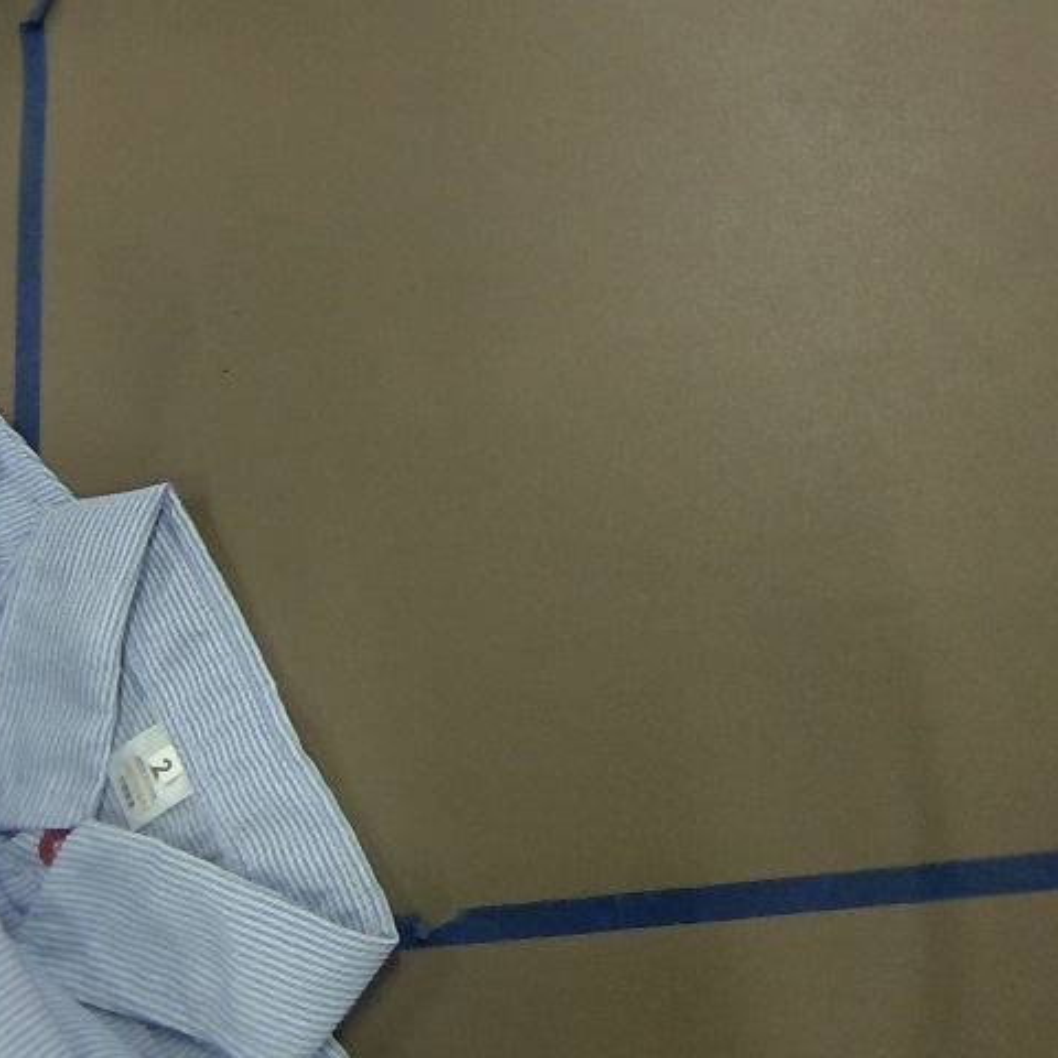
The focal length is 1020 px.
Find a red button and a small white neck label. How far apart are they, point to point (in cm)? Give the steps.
Red button: pixel (45, 849), depth: about 31.5 cm
Small white neck label: pixel (146, 774), depth: about 31.7 cm
Offset across the image: about 3.8 cm
Depth offset = 31.7 - 31.5 = 0.2 cm
Distance = sqrt(offset across the image^2 + depth offset^2) = sqrt(3.8^2 + 0.2^2) = 3.8 cm
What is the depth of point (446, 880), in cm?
29.8
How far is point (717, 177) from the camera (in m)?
0.34
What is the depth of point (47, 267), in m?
0.37
